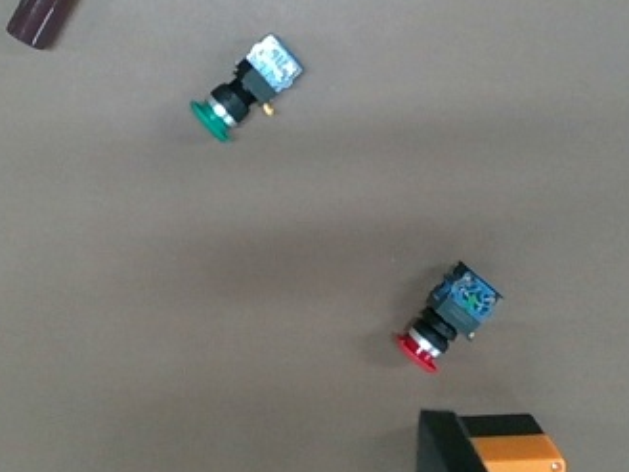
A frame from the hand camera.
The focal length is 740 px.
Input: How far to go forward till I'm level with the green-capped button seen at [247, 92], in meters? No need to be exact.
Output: That'd be 0.36 meters.
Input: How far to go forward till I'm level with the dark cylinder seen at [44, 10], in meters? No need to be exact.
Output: That'd be 0.36 meters.
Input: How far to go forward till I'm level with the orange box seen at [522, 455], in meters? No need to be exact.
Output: That'd be 0.33 meters.
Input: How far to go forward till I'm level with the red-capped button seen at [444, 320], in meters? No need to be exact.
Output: That'd be 0.36 meters.
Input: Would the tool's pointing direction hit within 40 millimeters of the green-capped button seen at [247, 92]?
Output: no
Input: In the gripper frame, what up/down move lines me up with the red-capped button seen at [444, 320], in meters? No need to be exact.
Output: In the end effector's frame, the vertical correction needed to align with the red-capped button seen at [444, 320] is 0.10 meters down.
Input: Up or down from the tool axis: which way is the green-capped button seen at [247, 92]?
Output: To aim directly at the green-capped button seen at [247, 92], the end effector must shift, in its own frame, up.
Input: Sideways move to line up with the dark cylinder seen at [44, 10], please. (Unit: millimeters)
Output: For the dark cylinder seen at [44, 10]: 129 millimeters left.
